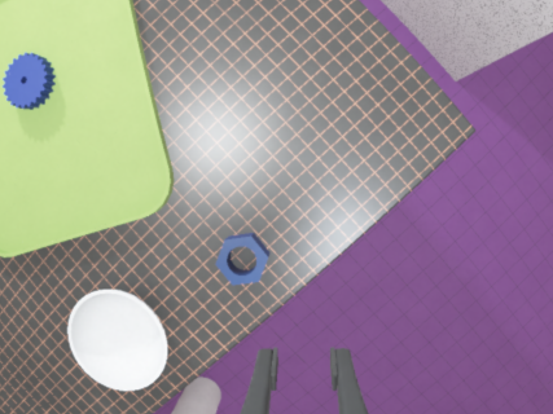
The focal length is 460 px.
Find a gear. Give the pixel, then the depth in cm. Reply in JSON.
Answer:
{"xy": [29, 82], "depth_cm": 37.2}

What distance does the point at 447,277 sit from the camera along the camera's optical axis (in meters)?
0.990

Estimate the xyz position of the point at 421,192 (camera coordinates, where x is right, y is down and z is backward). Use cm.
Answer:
(31.7, -3.3, -97.6)

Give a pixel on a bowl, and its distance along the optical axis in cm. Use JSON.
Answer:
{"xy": [118, 339], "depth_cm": 40.7}

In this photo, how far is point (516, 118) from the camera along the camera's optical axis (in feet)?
3.099

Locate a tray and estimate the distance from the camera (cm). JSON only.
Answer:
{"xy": [87, 115], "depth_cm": 38.9}

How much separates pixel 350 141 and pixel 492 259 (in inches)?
30.02

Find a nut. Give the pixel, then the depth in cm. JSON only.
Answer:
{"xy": [232, 268], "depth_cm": 38.4}

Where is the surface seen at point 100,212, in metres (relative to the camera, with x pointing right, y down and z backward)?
(-0.159, 0.005, -0.397)

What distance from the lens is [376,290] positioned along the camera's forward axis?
1.004 m

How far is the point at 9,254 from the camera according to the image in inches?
15.67

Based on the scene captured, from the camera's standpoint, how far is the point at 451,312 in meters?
0.998

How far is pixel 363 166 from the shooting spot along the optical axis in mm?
381

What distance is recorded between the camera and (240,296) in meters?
0.399

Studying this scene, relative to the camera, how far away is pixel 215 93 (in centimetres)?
38.3
